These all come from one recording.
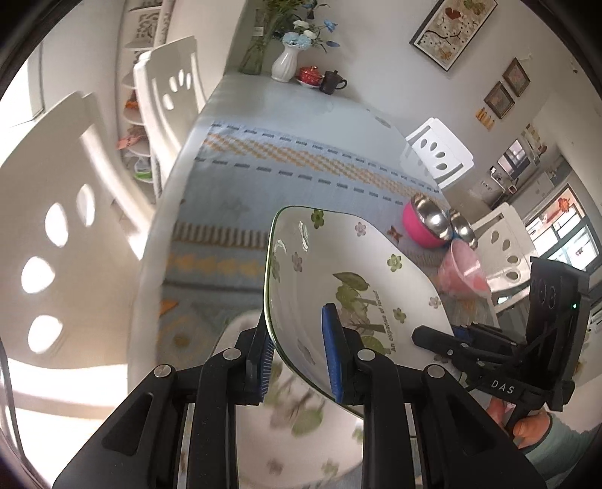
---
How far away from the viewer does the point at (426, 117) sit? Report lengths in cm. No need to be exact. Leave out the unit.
98
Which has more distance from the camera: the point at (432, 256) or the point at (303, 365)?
point at (432, 256)
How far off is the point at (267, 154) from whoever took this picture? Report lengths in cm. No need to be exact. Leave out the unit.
42
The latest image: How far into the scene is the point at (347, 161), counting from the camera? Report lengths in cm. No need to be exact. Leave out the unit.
52
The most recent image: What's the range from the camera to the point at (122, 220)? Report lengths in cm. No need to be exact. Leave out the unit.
29
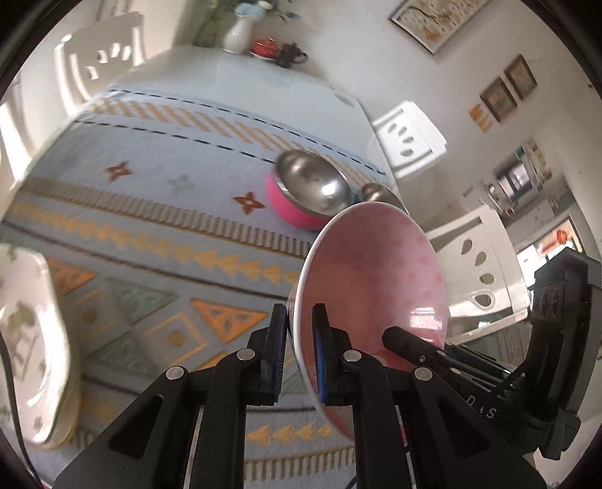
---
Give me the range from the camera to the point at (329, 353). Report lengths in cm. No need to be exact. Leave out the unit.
8
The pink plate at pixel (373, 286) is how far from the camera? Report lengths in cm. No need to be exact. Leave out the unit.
19
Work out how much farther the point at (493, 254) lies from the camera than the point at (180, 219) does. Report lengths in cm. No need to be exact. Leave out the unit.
25
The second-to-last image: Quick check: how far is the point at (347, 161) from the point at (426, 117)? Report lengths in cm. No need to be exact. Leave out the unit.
91
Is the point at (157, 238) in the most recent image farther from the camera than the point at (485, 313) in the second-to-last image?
Nope
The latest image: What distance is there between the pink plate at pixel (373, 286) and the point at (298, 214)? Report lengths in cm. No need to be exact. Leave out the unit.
13
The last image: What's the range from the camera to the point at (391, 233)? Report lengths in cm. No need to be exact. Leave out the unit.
16
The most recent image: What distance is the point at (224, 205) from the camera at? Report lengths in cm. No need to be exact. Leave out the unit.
29
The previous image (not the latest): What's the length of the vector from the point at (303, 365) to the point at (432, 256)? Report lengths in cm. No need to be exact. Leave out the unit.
45
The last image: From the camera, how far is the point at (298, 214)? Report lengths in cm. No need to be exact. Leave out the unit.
27
